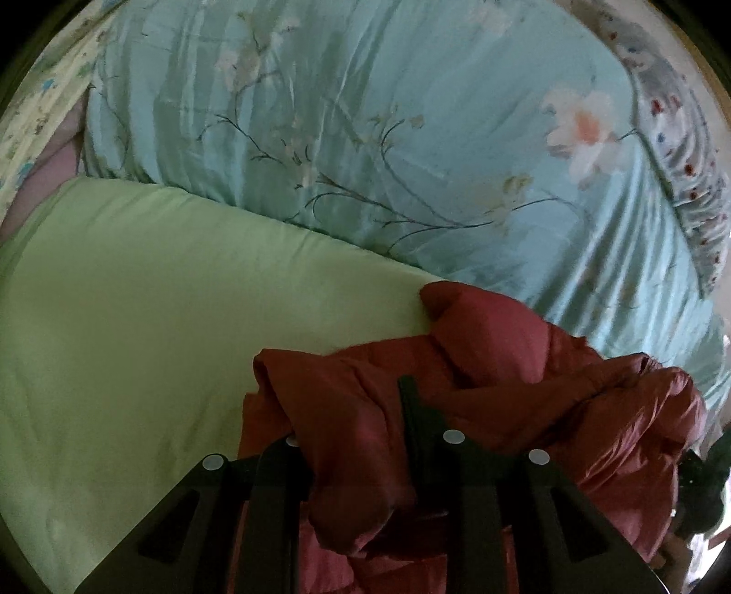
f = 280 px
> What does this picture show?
A black gripper holds a bunched dark red cloth over a plain light green sheet, with light blue floral fabric behind it.
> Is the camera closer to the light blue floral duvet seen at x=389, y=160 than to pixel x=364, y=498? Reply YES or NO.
NO
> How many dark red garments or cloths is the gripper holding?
One
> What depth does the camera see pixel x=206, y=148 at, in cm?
Somewhere near 24.5 cm.
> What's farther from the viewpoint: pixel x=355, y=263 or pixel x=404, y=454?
Pixel x=355, y=263 is the farther one.
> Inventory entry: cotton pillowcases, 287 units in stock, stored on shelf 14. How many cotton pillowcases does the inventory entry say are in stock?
The entry lists 287 units of cotton pillowcases in stock.
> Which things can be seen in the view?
Red cloth, green sheet, blue floral fabric, black gripper
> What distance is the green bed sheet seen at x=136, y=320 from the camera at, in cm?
The depth is 18.1 cm.
